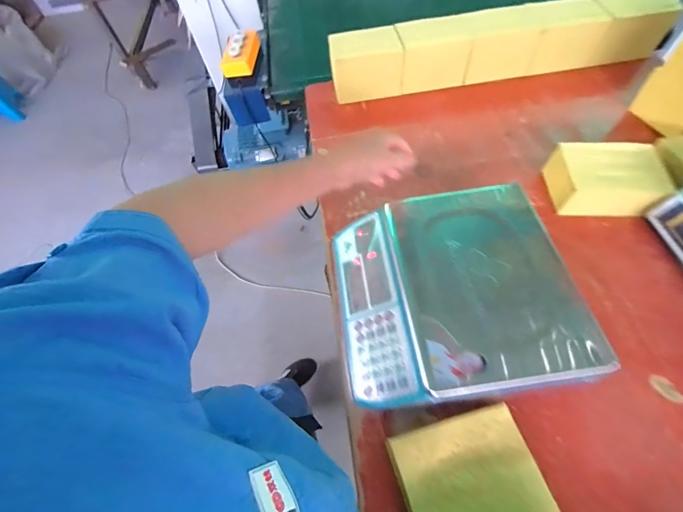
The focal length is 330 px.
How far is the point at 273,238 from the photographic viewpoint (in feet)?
4.530

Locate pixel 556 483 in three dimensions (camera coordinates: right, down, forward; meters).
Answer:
(0.274, 0.291, 0.422)

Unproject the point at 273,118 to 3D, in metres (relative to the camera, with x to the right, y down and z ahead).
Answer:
(-0.275, -0.554, 1.334)

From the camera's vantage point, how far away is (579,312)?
0.413 metres

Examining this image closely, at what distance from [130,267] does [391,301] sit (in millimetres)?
330

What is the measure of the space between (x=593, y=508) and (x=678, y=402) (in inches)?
7.59

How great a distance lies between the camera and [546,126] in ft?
2.421

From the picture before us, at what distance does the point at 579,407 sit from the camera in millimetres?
448

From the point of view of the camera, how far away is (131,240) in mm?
256

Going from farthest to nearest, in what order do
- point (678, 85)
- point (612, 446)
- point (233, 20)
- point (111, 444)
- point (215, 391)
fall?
point (233, 20), point (678, 85), point (612, 446), point (215, 391), point (111, 444)

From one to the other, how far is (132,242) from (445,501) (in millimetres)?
434

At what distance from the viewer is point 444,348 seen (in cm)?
40.6

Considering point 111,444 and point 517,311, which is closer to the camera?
point 111,444

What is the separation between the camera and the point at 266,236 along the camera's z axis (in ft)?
4.474

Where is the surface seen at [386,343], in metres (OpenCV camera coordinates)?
(0.062, 0.121, 0.454)

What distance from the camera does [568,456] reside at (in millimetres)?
429

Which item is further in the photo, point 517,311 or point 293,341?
point 293,341

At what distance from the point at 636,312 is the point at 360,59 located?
0.714 m

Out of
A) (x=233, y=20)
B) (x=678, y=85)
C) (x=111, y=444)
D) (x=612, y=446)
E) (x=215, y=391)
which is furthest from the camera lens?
(x=233, y=20)

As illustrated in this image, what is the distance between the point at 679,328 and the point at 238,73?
3.310 feet

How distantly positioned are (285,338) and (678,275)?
1230mm

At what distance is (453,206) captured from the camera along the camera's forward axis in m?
0.509

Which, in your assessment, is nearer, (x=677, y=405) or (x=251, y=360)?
(x=677, y=405)
